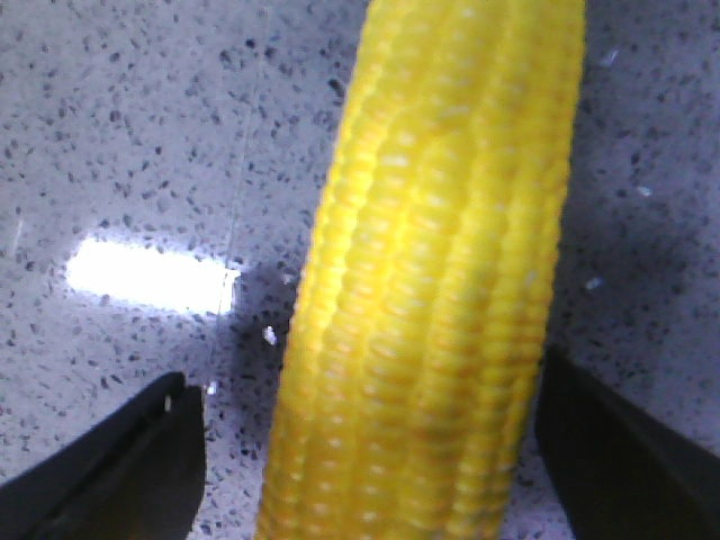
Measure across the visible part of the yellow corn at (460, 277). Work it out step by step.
Actual size ≈ 4.5 cm
Edge pixels: (310, 249), (551, 294)
Apparent size = √((551 − 310)² + (294 − 249)²) = 245 px
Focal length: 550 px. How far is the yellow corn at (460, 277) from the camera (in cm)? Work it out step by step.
Distance from the camera = focal length × actual size ÷ apparent size = 550 × 4.5 ÷ 245 = 10.1 cm
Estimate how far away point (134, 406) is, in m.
0.10
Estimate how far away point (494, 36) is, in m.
0.09
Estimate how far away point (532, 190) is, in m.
0.09
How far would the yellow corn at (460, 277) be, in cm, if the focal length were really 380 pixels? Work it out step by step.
Distance from the camera = focal length × actual size ÷ apparent size = 380 × 4.5 ÷ 245 = 7.0 cm
